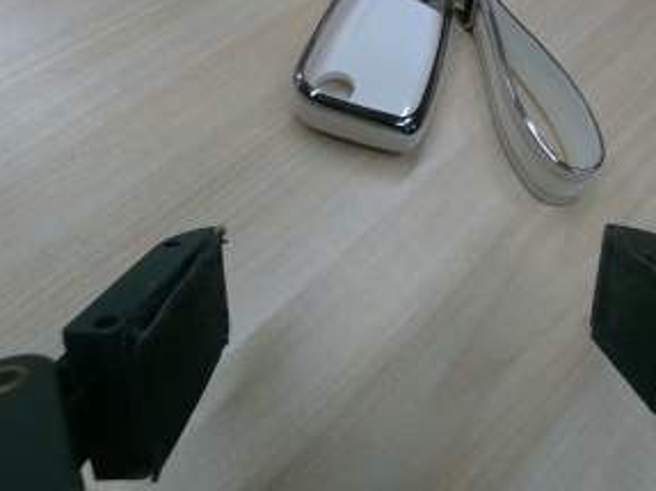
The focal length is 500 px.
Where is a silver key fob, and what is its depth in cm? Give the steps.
Location: (366, 71)
Edges: (315, 36), (438, 77)
Size in the image = √((438 - 315)² + (77 - 36)²) = 130 px
Real size ≈ 4.0 cm
Distance from the camera = focal length · real size / size in the image = 500 · 4.0 / 130 = 15.4 cm
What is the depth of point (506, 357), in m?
0.12
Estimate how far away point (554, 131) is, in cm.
15.3
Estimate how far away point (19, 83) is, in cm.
15.2
